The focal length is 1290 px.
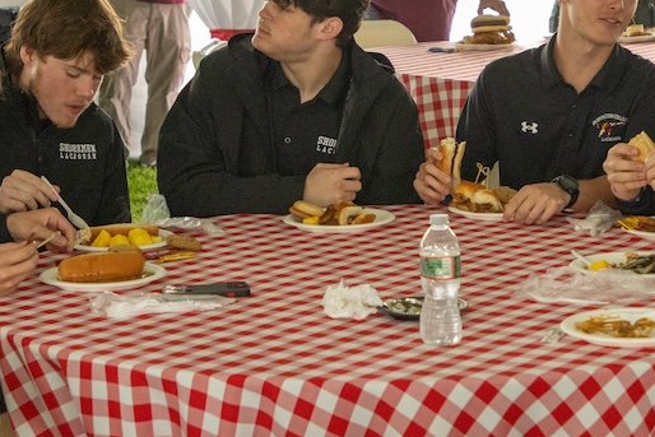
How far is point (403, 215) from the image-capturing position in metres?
3.13

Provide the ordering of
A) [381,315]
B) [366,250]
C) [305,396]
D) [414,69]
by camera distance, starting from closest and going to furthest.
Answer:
[305,396], [381,315], [366,250], [414,69]

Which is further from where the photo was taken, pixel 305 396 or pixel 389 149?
pixel 389 149

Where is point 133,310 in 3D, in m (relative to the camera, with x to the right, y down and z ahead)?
(-0.34, 0.16, 2.30)

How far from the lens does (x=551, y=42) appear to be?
360 cm

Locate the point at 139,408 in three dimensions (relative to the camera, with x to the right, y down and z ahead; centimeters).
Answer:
(-29, 29, 202)

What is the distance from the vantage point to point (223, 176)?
3348 millimetres

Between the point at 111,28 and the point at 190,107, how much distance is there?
0.37 m

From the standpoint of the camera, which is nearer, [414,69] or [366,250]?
[366,250]

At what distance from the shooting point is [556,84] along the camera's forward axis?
11.7 ft

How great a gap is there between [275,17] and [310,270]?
1026 mm

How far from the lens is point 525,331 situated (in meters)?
2.15

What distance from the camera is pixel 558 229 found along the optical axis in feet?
9.70

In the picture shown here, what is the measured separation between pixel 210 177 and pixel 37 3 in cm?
62

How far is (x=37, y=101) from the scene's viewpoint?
3.32 metres

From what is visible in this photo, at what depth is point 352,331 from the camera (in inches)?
85.5

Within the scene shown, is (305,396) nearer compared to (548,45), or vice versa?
(305,396)

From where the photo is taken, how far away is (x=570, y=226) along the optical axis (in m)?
2.98

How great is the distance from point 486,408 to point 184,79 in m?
6.52

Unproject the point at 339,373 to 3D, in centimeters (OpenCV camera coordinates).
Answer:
(2, 23, 194)

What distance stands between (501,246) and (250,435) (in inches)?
40.1

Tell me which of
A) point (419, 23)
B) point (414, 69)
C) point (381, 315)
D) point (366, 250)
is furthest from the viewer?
point (419, 23)

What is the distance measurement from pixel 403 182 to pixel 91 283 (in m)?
1.20
